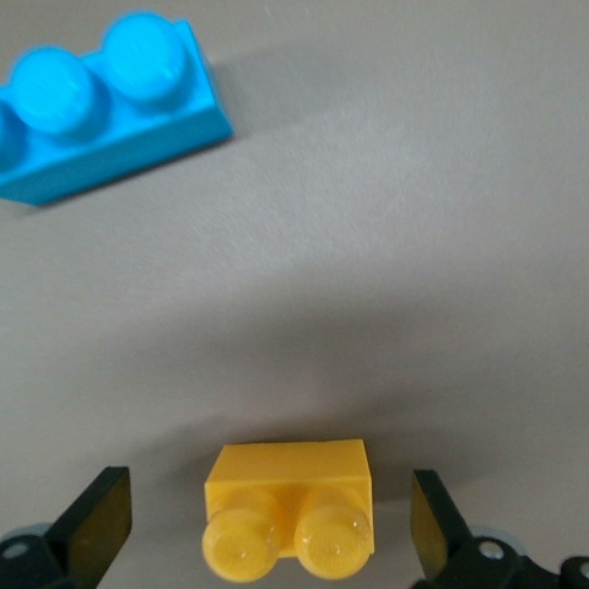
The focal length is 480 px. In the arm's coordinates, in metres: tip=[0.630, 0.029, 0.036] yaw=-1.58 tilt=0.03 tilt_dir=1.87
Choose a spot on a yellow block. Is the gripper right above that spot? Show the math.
Yellow block: pixel (288, 515)
Where the gripper would land: (283, 430)
Offset right in the picture: about 0.004 m
Offset up in the picture: about -0.020 m
Picture right, in the arm's axes = (cos(yaw), sin(yaw)) = (cos(-1.58), sin(-1.58)) = (-0.009, -1.000)
Picture up, in the arm's axes = (-sin(yaw), cos(yaw)) = (1.000, -0.009)
Move = offset right * picture right + offset up * picture up = 0.004 * (-0.009, -1.000) + (-0.020) * (1.000, -0.009) = (-0.020, -0.004) m
Goal = tip + move = (0.630, 0.029) + (-0.020, -0.004) = (0.610, 0.025) m
Distance to move = sqrt((-0.020)^2 + (-0.004)^2) = 0.02040 m
Lined up (within 0.02 m)? 0.02040 >= 0.02, so no
